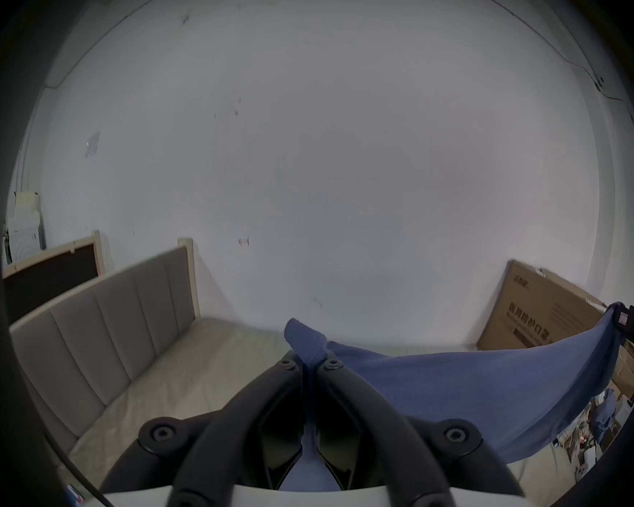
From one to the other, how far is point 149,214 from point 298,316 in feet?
3.00

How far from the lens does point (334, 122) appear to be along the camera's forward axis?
0.66 m

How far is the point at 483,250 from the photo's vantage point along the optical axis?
72.5cm

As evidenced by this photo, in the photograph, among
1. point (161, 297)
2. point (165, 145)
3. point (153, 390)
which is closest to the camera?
point (153, 390)

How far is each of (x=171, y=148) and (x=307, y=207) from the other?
71.9 cm

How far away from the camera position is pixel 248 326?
0.88 metres

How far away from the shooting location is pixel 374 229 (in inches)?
29.57

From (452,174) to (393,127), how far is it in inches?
11.55

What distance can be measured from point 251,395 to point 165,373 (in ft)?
2.48

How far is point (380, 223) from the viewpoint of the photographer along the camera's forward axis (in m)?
0.74

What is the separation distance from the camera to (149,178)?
76.2 centimetres

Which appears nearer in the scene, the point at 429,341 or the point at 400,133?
the point at 400,133

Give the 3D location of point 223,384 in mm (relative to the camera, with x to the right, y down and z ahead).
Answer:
(-301, 426, 530)

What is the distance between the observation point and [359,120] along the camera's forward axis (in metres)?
0.66

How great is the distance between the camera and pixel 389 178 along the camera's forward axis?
0.70m

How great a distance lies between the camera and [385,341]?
86.5 centimetres

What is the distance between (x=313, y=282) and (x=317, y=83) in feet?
2.65

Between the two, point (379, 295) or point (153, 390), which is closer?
point (153, 390)

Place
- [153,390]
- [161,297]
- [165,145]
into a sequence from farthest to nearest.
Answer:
[165,145] > [161,297] > [153,390]

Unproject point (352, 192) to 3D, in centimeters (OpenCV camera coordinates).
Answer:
(13.1, -22.4, 72.5)

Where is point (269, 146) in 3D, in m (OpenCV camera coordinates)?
(-0.179, -0.411, 0.705)

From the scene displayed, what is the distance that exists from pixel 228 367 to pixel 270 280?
38.9 centimetres
